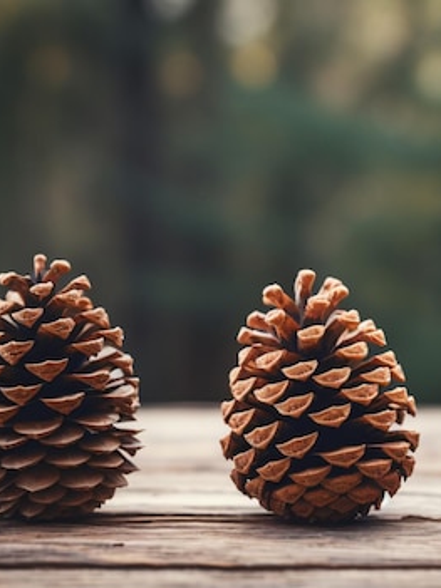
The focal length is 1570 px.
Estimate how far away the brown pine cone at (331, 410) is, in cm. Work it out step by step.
Endpoints: (310, 269), (310, 522)
Actual size ≈ 7.3 cm
Size in pixels = 522 - 269 = 253 px
Distance from the camera = focal length × actual size / size in pixels = 1570 × 7.3 / 253 = 45.3 cm
